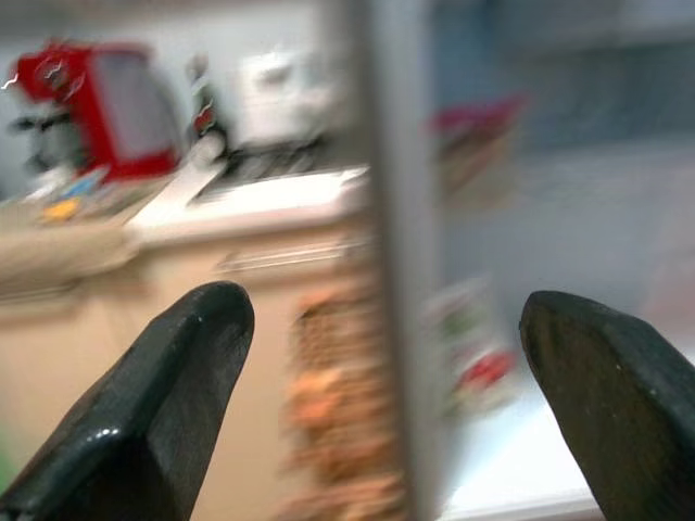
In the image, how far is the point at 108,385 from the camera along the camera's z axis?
62 millimetres

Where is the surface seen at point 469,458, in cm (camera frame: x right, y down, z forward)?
(9.3, 15.6, 34.5)

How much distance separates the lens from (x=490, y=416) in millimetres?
378

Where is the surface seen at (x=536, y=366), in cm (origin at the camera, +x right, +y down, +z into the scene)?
(4.1, 2.3, 9.6)

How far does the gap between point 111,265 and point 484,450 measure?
585 millimetres

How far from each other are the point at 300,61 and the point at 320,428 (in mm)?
713

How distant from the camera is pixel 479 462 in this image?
340 millimetres

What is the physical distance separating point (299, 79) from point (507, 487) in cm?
79.8

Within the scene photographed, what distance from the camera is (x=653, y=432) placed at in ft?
0.200

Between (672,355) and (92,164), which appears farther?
(92,164)

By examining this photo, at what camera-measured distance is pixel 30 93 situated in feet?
2.855

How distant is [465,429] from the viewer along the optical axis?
369mm

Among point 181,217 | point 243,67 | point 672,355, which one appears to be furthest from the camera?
point 243,67

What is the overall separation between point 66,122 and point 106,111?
0.107m

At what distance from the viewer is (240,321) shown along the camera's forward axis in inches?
3.68

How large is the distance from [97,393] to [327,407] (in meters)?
0.426

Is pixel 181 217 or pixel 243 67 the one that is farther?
pixel 243 67

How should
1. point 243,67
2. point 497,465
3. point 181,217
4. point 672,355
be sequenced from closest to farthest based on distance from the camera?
point 672,355
point 497,465
point 181,217
point 243,67

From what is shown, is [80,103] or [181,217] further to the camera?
[80,103]

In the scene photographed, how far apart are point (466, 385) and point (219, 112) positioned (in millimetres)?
910

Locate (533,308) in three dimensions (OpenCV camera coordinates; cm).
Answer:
(4.0, 1.1, 9.6)

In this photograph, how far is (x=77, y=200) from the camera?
72.1 cm

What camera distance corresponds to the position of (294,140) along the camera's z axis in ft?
2.996
